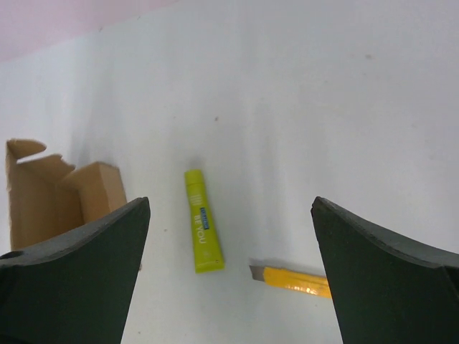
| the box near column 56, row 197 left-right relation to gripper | Left. |
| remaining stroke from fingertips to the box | 6.2 inches. |
